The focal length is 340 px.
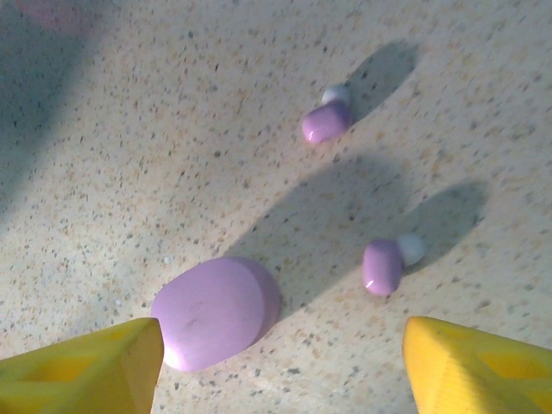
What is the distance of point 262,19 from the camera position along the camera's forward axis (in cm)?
17.4

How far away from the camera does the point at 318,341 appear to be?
146 mm

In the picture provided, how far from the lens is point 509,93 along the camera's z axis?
5.07 inches

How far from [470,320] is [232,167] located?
4.84 inches

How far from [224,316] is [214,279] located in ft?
0.051

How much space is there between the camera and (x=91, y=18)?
225 millimetres

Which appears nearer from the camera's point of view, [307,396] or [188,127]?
[307,396]

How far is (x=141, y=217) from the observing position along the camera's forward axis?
0.190m

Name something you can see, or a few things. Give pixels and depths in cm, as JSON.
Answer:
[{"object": "purple case", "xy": [214, 312], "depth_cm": 13.6}]

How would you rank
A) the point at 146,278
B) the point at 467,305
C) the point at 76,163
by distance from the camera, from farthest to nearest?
the point at 76,163, the point at 146,278, the point at 467,305

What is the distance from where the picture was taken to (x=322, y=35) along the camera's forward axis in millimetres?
160

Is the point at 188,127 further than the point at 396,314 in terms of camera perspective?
Yes

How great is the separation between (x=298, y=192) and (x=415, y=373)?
9.0cm

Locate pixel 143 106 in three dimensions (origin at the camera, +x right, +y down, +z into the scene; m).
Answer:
(-0.079, -0.061, 0.199)

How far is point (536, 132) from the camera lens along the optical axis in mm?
124

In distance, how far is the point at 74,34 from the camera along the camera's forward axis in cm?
22.9

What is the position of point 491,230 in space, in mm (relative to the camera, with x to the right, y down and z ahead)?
(81, 8, 126)

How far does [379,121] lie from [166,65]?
128mm
